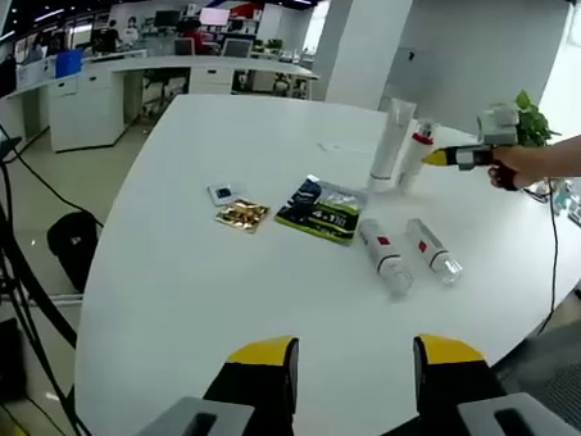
How far away from the viewer does pixel x=441, y=316 sit, in cm? Tell me briefly.
27.5 centimetres or so.
How far does pixel x=543, y=142 sit from pixel x=441, y=316, in cm? Tell me briefly.
Close to 108.8 centimetres.
Okay, pixel x=331, y=391 versus pixel x=295, y=185: which one's closer to the camera? Answer in a sentence.
Pretty sure it's pixel x=331, y=391.
Need the camera-distance difference: pixel x=222, y=175 minus pixel x=266, y=337. (in cm) Answer in a sentence.
That's about 23.9 centimetres.
